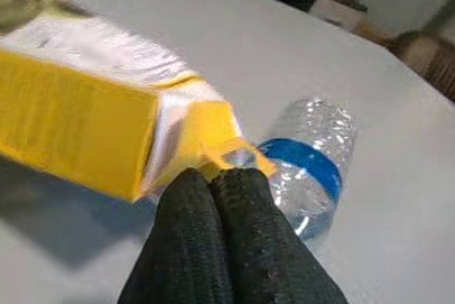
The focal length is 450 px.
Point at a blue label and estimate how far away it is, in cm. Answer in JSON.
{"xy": [286, 149], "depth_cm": 22.7}
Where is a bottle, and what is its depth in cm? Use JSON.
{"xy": [310, 144], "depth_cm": 23.6}
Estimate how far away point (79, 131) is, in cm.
13.4
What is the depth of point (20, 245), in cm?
16.6
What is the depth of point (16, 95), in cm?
14.8
